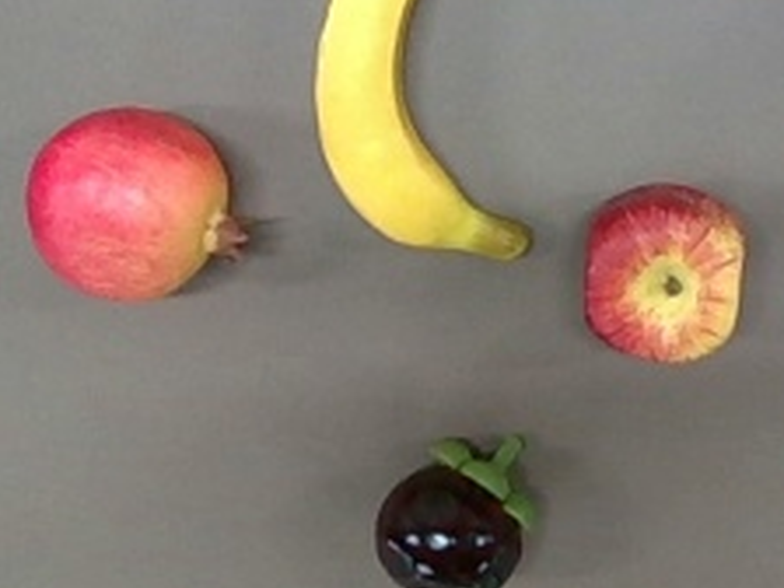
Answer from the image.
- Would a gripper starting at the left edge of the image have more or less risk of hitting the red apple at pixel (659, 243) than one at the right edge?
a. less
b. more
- a
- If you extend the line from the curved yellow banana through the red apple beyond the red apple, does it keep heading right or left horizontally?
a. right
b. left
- a
